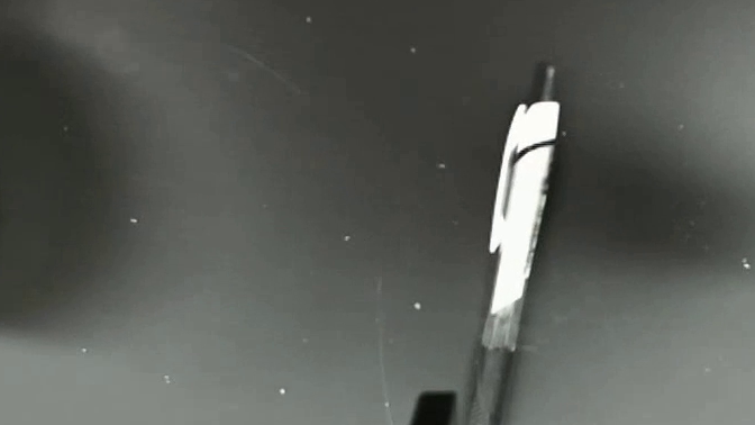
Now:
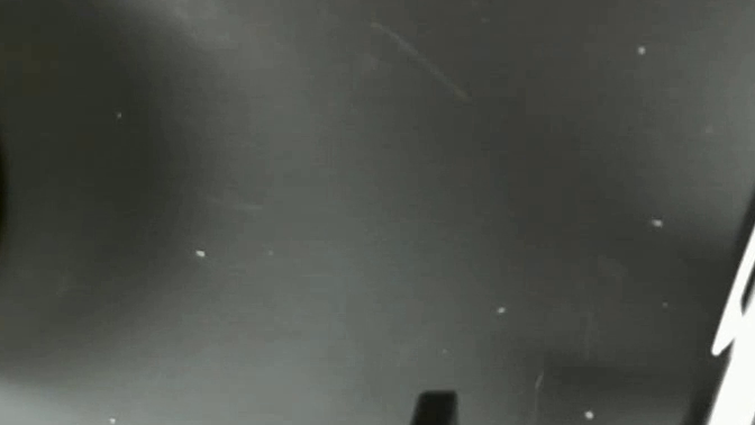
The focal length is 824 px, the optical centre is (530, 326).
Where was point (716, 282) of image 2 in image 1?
[485, 201]
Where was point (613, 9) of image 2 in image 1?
[390, 24]
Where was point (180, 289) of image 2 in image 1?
[121, 247]
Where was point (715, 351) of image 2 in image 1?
[491, 249]
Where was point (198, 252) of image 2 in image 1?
[132, 219]
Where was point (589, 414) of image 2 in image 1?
[417, 305]
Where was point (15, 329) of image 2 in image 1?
[6, 290]
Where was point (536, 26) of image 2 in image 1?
[341, 40]
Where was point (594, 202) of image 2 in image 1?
[397, 156]
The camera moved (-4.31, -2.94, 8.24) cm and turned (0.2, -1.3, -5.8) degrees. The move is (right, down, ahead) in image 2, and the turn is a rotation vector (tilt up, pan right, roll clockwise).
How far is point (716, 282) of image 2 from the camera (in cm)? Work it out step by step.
Match in image 1: (485, 201)
Lens distortion: small
With the camera's turn undone = (485, 201) rotated by (-0.2, 1.3, 5.8) degrees = (516, 201)
Parallax in x = 516 - 716 = -200 px
Pixels from centre = 516 - 530 = -14 px
Depth = (focal length * move right - pixels from centre * move ahead) / parallax = (824 * (-4.31) - (-14) * 8.24) / (-200) = (-3551.44 - (-115.36)) / (-200) = -3436.08 / (-200) = 17.2 cm
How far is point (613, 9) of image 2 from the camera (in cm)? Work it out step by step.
Match in image 1: (390, 24)
Lens distortion: small
With the camera's turn undone = (390, 24) rotated by (-0.2, 1.3, 5.8) degrees = (440, 17)
Parallax in x = 440 - 613 = -173 px
Pixels from centre = 440 - 530 = -90 px
Depth = (focal length * move right - pixels from centre * move ahead) / parallax = (824 * (-4.31) - (-90) * 8.24) / (-173) = (-3551.44 - (-741.6)) / (-173) = -2809.84 / (-173) = 16.2 cm
